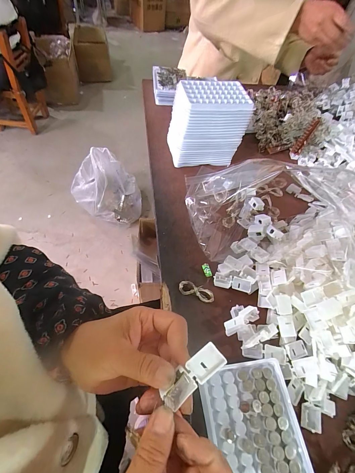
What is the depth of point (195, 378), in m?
0.174
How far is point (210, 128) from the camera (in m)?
0.438
